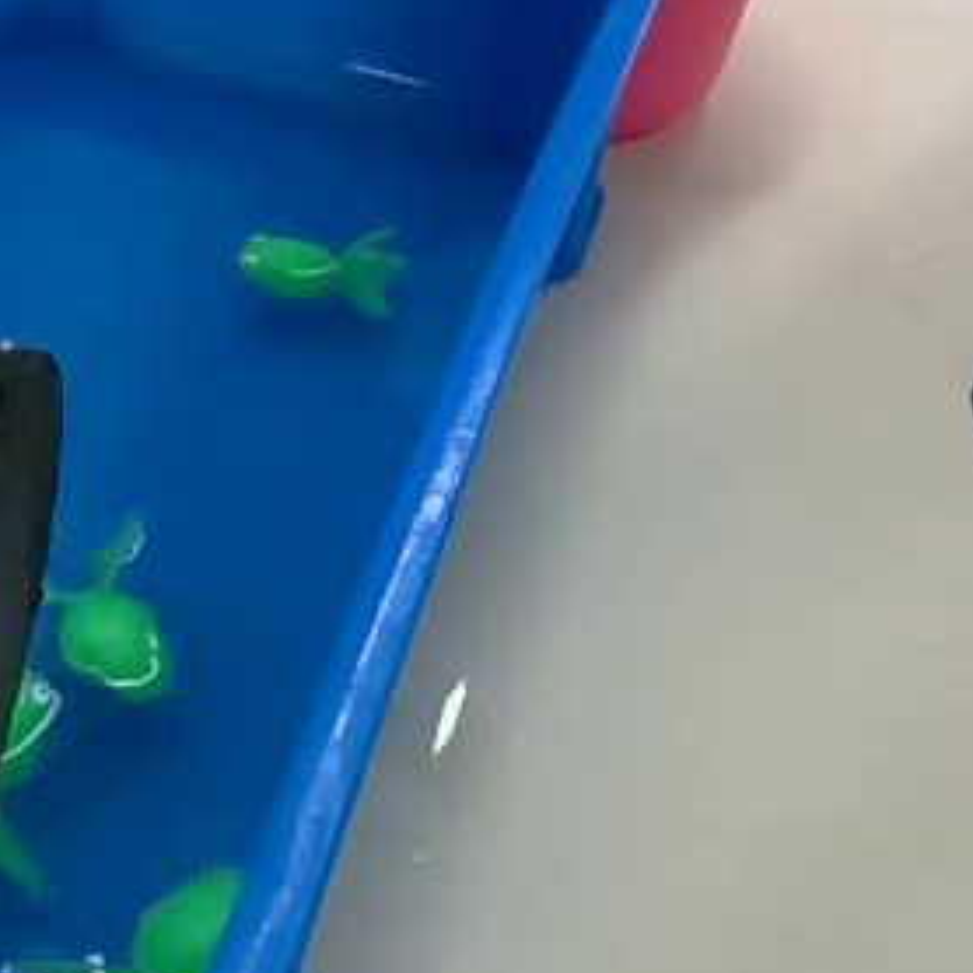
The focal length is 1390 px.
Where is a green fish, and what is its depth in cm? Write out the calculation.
Location: (295, 271)
Endpoints: (243, 273), (397, 273)
Size in pixels = 397 - 243 = 154 px
True size: about 3.9 cm
Distance from the camera = focal length * true size / size in pixels = 1390 * 3.9 / 154 = 35.2 cm
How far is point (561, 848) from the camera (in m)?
0.27
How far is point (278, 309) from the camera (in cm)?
33.4
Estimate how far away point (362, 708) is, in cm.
19.8
